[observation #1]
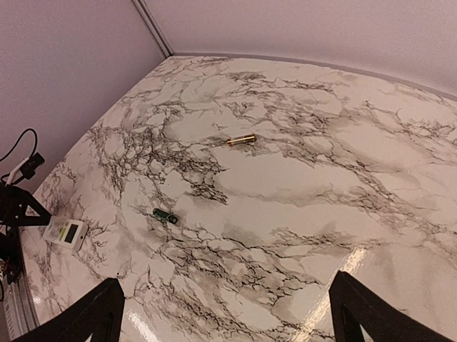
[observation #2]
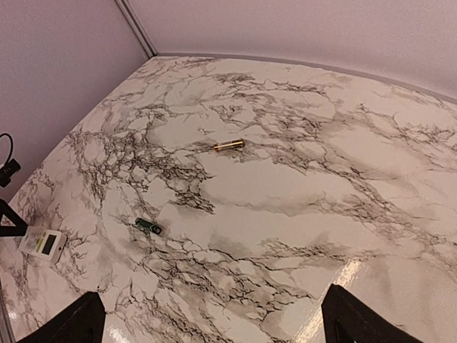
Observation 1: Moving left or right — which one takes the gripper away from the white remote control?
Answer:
right
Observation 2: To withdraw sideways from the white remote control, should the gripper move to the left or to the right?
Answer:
right
